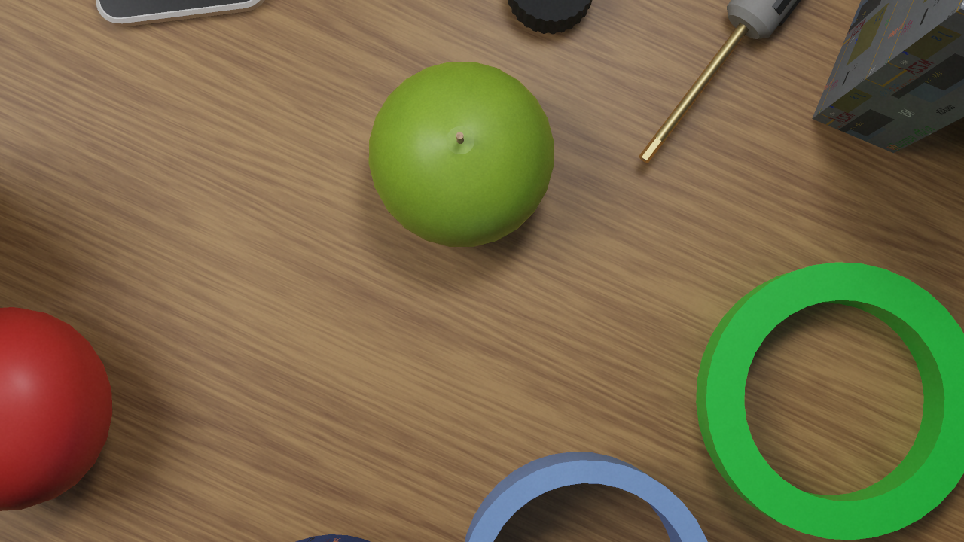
Question: Tell me how far into the scene the surface at [844, 537] sits, measured from the camera. Report lengths in cm.
Answer: It's roughly 50.5 cm from the lens.

Question: depth from camera for the surface at [529, 5]
Report lengths in cm.
Answer: Estimated at 52.3 cm.

Question: What distance separates the surface at [523, 198] from the camera in cm?
Answer: The surface at [523, 198] sits about 48.7 cm away.

Question: depth from camera for the surface at [71, 355]
Report lengths in cm.
Answer: Somewhere near 48.3 cm.

Question: Calculate the distance from the surface at [844, 537] to the surface at [523, 198]. Report lengths in cm.
Answer: 17.6 cm

Question: Please tell me the depth of the surface at [52, 366] as seen from the camera. Report lengths in cm.
Answer: The surface at [52, 366] sits about 47.5 cm away.

Question: How far off is the surface at [727, 348] from whoever took this picture in cm?
Answer: That's 51.0 cm.

